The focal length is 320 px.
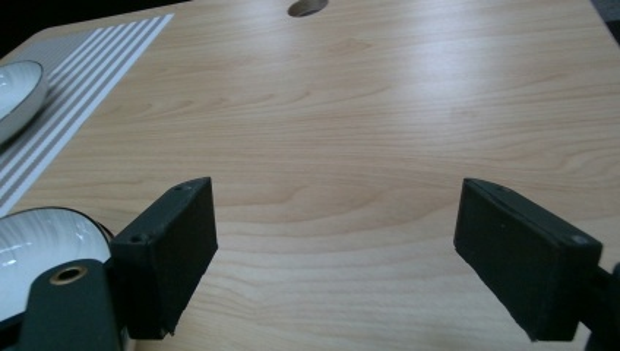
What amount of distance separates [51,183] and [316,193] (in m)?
0.24

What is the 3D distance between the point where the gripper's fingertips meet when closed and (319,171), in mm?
102

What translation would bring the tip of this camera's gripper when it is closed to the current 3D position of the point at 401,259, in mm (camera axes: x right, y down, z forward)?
(39, 35, 52)

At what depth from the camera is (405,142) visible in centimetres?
21.0

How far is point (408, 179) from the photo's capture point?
7.59 inches

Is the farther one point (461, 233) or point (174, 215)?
point (461, 233)

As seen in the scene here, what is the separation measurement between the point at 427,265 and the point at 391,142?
8.7cm

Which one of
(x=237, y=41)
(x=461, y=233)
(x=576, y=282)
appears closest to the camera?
(x=576, y=282)

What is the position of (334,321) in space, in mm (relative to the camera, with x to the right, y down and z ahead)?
(12, 70, 154)

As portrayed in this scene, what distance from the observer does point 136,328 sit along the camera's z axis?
66 millimetres

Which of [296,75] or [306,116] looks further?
[296,75]

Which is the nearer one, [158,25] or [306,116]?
[306,116]

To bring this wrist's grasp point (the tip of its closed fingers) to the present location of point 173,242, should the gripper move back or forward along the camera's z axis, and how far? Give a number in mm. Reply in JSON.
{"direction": "back", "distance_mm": 42}

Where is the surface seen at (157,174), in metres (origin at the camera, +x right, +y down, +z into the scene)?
(-0.120, -0.001, 0.251)

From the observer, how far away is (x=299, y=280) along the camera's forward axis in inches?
6.71

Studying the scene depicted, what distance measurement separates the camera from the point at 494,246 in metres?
0.08

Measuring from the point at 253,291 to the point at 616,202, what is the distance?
7.48 inches

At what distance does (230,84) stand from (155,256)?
0.879 ft

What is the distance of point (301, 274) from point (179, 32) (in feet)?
1.25

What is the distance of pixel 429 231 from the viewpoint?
0.17 m

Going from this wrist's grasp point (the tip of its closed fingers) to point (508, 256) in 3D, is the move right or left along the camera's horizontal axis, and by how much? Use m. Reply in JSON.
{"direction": "right", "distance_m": 0.038}

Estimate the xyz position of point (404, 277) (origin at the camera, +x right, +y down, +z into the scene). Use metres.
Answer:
(0.048, 0.051, 0.159)

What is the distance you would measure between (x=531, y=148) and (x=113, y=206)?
0.29 metres

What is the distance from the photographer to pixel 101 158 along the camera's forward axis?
0.28 meters

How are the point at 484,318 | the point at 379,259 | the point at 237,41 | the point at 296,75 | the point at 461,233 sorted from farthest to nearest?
the point at 237,41 → the point at 296,75 → the point at 379,259 → the point at 484,318 → the point at 461,233

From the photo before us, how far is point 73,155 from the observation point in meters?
0.30

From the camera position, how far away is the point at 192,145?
0.26 metres
